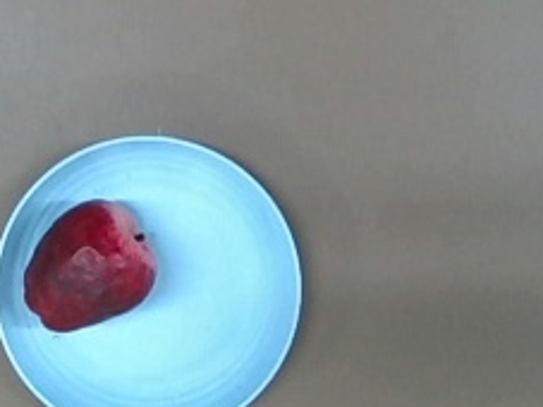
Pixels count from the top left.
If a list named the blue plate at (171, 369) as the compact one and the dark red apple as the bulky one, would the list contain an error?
yes
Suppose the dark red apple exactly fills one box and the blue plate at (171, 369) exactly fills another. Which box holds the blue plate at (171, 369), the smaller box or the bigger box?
the bigger box
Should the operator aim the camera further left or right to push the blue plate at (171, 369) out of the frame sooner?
right
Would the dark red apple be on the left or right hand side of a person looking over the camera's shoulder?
left
